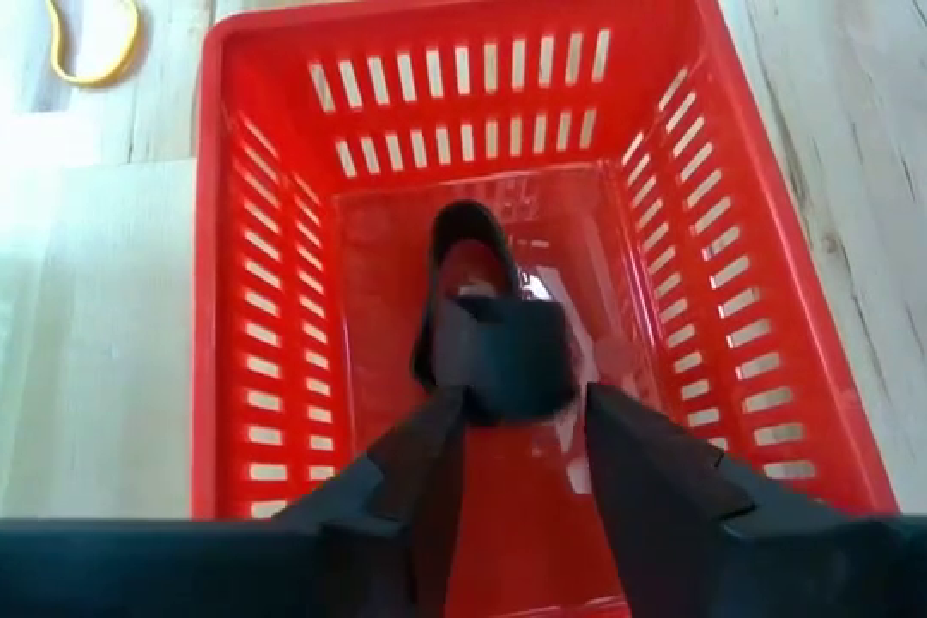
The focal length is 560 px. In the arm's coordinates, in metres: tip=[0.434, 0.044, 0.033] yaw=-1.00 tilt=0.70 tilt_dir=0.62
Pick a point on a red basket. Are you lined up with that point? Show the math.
Red basket: pixel (555, 109)
Going straight down, the gripper lands at: (531, 414)
Gap right in the image: about 0.010 m
Gap up in the image: about 0.088 m
Image right, in the arm's axes = (cos(yaw), sin(yaw)) = (cos(-1.00), sin(-1.00)) = (0.540, -0.841)
Image up, in the arm's axes = (-sin(yaw), cos(yaw)) = (0.841, 0.540)
Move = gap right * image right + gap up * image up = 0.010 * (0.540, -0.841) + 0.088 * (0.841, 0.540) = (0.079, 0.039) m
Target = tip + move = (0.434, 0.044) + (0.079, 0.039) = (0.513, 0.083) m
Distance to move = sqrt(0.079^2 + 0.039^2) = 0.088 m
Lined up (within 0.02 m)? 0.088 >= 0.02, so no
